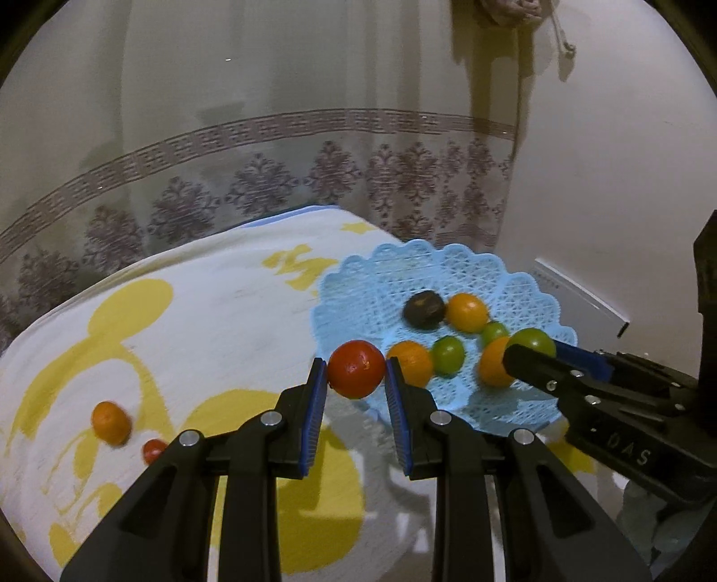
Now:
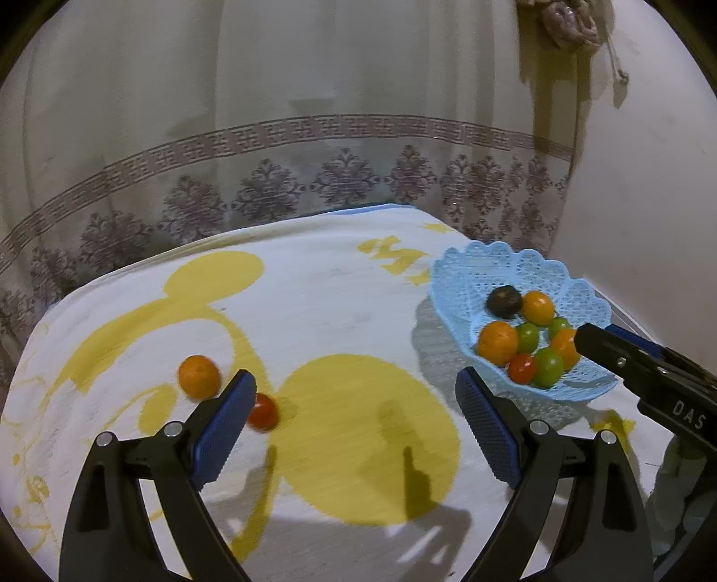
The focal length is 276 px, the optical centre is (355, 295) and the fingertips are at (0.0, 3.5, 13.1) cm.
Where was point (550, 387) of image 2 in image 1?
[481, 411]
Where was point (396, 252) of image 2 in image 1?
[302, 264]
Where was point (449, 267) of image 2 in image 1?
[351, 279]
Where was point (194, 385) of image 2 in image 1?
[107, 432]
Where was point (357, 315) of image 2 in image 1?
[257, 342]
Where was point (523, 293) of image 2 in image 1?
[447, 298]
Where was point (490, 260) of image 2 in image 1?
[406, 262]
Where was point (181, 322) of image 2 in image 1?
[99, 363]
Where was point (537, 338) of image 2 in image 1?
[463, 352]
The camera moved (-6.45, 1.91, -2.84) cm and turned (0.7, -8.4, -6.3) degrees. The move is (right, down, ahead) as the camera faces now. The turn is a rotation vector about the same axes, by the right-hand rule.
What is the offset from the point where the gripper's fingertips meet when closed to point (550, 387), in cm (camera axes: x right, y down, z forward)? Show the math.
Match in image 1: (481, 411)
Lens distortion: too large to triangulate
Estimated depth ≈ 19.2 cm
Right of the camera ≈ 17.5 cm
Down from the camera ≈ 8.3 cm
From the fingertips = (right, down, depth) − fingertips = (17.5, 8.3, 19.2) − (0.0, 3.5, 13.1) = (17.5, 4.8, 6.1) cm
Between the fingers? no
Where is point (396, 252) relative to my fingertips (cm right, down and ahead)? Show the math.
Match in image 1: (302, 264)
Lens distortion: small
Without the rotation = (302, 264) rotated by (-0.7, 8.4, 6.3) degrees = (347, 265)
Shift in x = 347 − 396 = -49 px
Pixels from centre = 347 − 355 = -8 px
Depth = (focal length × move right − pixels from centre × move ahead) / shift = (276 × (-6.45) − (-8) × (-2.84)) / (-49) = (-1780.2 − 22.72) / (-49) = -1802.92 / (-49) = 36.8 cm
Right of the camera = (x − centre x) × depth / focal length = (396 − 355) × 36.8 / 276 = 5.5 cm
Down from the camera = (y − centre y) × depth / focal length = (252 − 295) × 36.8 / 276 = -5.7 cm
From the fingertips = (right, down, depth) − fingertips = (5.5, -5.7, 36.8) − (0.0, 3.5, 13.1) = (5.5, -9.2, 23.7) cm
Between the fingers? no
